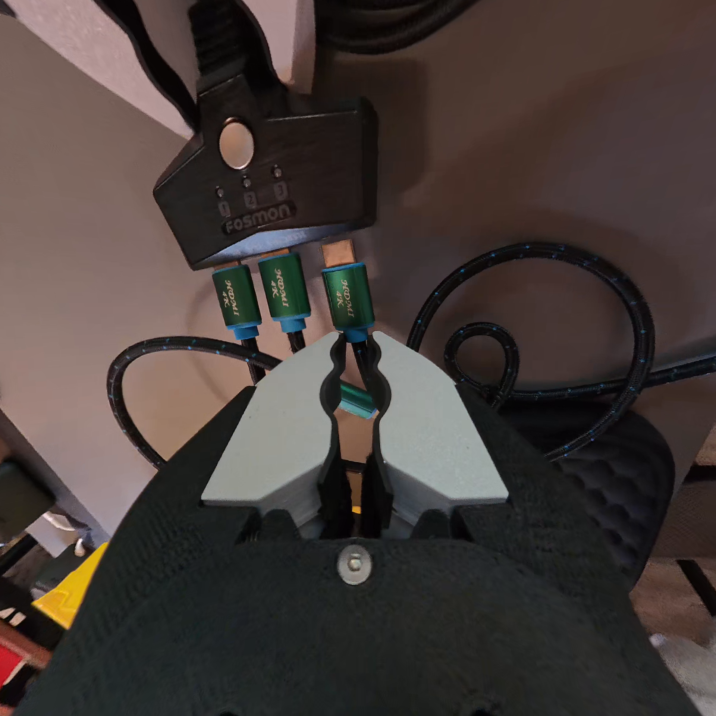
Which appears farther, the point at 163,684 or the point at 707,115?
the point at 707,115

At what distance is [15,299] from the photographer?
0.223 meters

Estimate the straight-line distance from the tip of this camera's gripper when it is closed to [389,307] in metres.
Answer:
0.031

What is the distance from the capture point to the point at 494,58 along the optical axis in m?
0.108

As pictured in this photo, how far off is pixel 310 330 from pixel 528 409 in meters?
0.132

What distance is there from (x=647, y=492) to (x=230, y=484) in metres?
0.208

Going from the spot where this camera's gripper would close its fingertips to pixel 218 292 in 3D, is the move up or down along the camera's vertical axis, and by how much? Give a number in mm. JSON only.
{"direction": "up", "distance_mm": 21}

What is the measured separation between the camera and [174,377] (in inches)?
8.91

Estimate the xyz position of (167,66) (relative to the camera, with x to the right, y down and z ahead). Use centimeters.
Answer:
(-6.8, -10.3, 10.6)

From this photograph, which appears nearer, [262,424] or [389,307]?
[262,424]

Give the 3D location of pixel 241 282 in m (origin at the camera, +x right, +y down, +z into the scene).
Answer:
(-0.052, -0.034, 0.135)

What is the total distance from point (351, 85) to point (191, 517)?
0.157 meters

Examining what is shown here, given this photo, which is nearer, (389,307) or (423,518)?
(423,518)

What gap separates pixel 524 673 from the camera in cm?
3.9

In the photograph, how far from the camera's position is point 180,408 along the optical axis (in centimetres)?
24.2

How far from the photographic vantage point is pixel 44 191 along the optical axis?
17.4cm

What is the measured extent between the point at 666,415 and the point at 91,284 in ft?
1.147

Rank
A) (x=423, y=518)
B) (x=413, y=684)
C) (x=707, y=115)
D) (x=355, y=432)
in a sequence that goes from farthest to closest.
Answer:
(x=355, y=432) → (x=707, y=115) → (x=423, y=518) → (x=413, y=684)

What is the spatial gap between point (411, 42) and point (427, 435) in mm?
140

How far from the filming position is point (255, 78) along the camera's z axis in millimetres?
104

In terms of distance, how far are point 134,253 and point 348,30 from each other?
0.160 metres

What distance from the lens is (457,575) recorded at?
0.157 feet

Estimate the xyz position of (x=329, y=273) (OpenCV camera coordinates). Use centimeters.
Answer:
(-1.2, -3.5, 12.4)

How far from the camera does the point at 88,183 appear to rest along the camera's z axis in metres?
0.166

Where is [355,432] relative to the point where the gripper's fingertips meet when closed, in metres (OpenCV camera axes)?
(-0.001, 0.062, 0.068)

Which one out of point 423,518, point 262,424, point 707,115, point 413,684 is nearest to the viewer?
point 413,684

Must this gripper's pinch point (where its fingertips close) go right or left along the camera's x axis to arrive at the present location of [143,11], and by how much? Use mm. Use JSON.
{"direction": "left", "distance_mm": 88}
